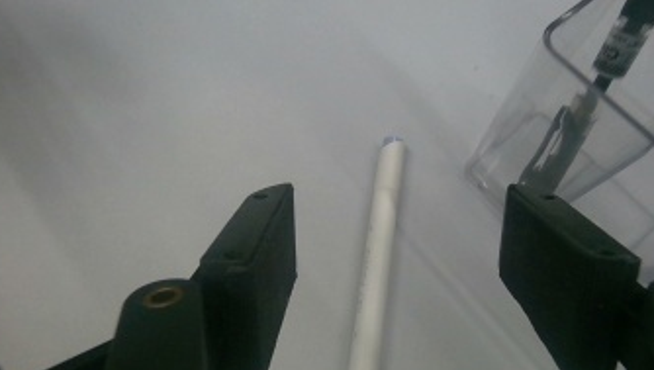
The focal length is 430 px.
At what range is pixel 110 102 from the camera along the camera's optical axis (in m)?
0.238

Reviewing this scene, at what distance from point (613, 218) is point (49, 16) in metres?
0.307

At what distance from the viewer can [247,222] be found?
0.275 feet

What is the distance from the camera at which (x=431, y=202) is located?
0.210 meters

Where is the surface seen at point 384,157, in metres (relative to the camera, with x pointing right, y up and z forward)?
(0.029, 0.013, 0.208)

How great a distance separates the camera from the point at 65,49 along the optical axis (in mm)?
251

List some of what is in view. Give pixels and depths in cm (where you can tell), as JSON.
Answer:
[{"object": "white pen", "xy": [376, 277], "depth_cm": 18.8}, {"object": "clear plastic holder", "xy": [645, 120]}, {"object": "black pen", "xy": [631, 20], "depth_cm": 13.5}]

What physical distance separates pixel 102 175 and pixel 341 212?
0.405 ft

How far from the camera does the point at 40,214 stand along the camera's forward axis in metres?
0.218

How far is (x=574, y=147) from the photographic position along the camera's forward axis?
5.29 inches

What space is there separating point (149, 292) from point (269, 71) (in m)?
0.190

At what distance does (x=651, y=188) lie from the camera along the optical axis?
4.61 inches

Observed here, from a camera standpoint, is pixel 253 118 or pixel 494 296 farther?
pixel 253 118

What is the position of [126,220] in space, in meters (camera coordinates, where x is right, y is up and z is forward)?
(-0.098, -0.017, 0.215)

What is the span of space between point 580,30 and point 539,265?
92 mm

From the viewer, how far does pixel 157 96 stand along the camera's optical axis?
23.8 cm

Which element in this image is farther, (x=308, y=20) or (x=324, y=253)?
(x=308, y=20)
